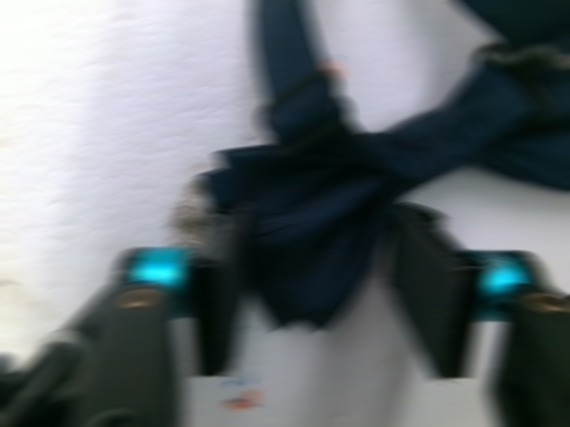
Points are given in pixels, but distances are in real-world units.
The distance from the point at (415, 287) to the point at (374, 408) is 5.0 cm.
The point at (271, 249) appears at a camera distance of 8.8 cm.
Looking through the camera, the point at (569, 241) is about 10.9 cm away.
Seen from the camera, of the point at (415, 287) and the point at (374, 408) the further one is the point at (374, 408).
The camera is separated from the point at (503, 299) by 6.9 cm.
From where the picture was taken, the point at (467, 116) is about 9.5 cm away.
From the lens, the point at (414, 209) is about 9.1 cm away.
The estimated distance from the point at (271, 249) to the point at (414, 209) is 3.5 cm.
